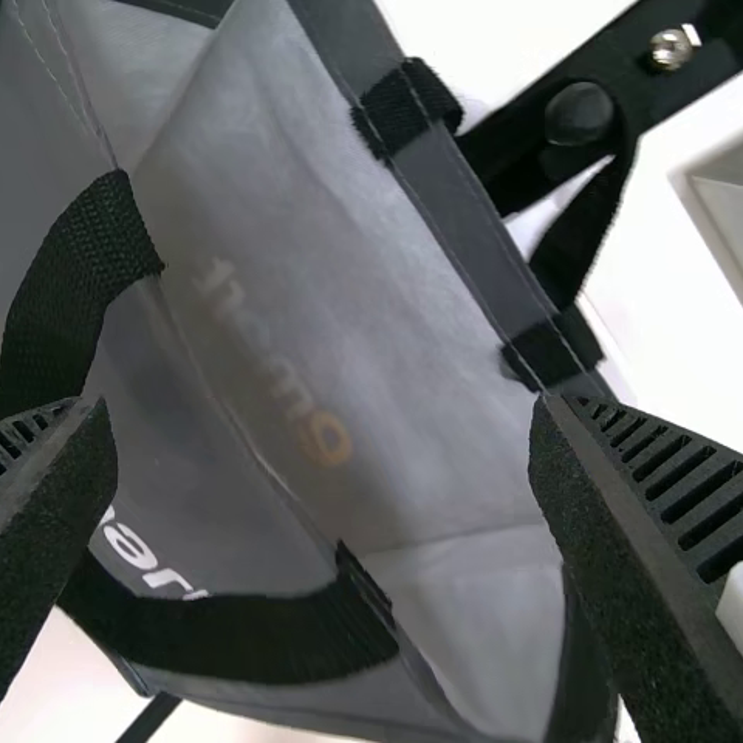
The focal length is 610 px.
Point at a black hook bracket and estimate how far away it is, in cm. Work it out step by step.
Pixel: (581, 124)
Edge pixels: (598, 33), (656, 124)
Size in the image = √((656 − 598)² + (124 − 33)²) = 108 px
Actual size ≈ 3.7 cm
Depth = focal length × actual size / size in the image = 610 × 3.7 / 108 = 20.9 cm
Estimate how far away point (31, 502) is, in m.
0.085
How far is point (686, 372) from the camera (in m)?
0.418
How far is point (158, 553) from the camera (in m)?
0.284
